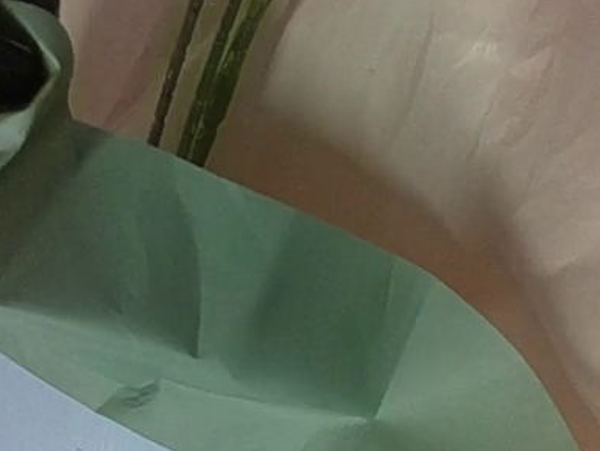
How much distance separates the camera from the surface at (298, 206) in centimetres? No need to be exact. Digits only.
Answer:
18
In this image, which is closer: the surface at (30, 63) or the surface at (455, 383)?
Answer:
surface at (30, 63)
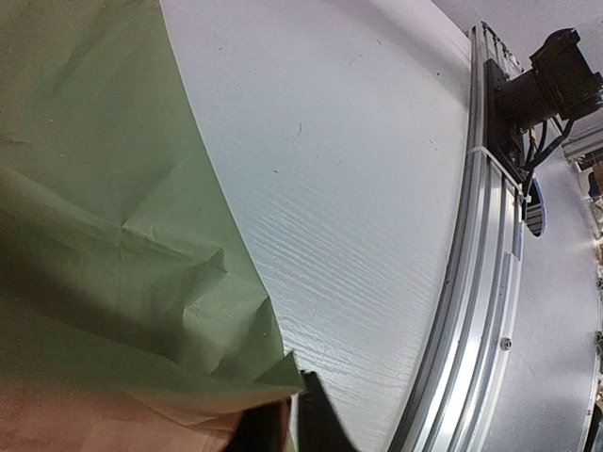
How much distance separates the camera from the surface at (146, 245) in centimetres? No need to be exact. Digits only.
Answer:
13
In this image, which is closer: the surface at (57, 85) or the surface at (378, 371)?
Answer:
surface at (57, 85)
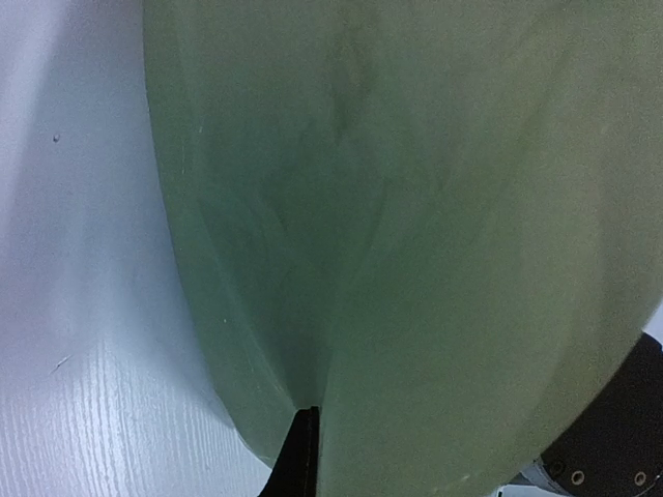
How much distance separates the camera from the surface at (152, 449) in centimetres? No need to be exact. Digits only.
Answer:
17
In this image, which is closer: the surface at (195, 437) or the surface at (36, 364)?
Answer:
surface at (36, 364)
